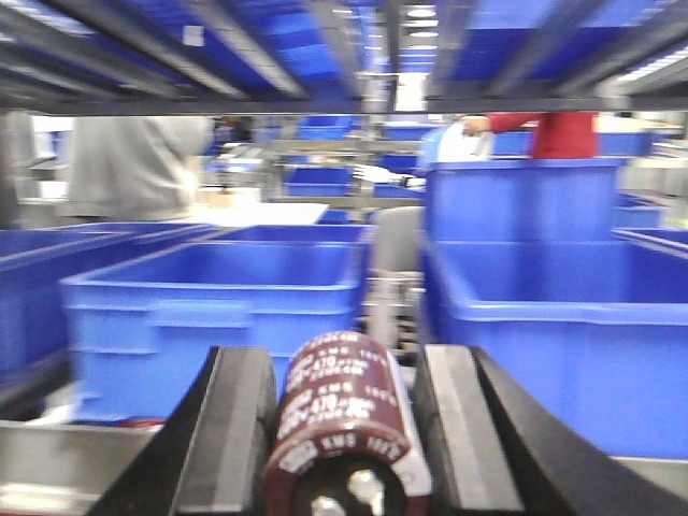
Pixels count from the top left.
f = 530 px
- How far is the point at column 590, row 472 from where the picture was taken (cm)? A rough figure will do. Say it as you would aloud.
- eight centimetres
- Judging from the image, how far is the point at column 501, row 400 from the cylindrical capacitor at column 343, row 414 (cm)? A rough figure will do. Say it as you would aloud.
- three centimetres
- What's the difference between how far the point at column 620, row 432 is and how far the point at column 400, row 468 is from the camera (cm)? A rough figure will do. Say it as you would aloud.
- forty-four centimetres
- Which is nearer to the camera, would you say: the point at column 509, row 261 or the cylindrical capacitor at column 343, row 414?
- the cylindrical capacitor at column 343, row 414
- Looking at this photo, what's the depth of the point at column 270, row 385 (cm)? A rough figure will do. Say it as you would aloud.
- eleven centimetres
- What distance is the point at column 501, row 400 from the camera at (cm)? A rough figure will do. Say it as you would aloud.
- ten centimetres
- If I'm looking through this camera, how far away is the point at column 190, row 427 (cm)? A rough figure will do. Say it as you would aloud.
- nine centimetres
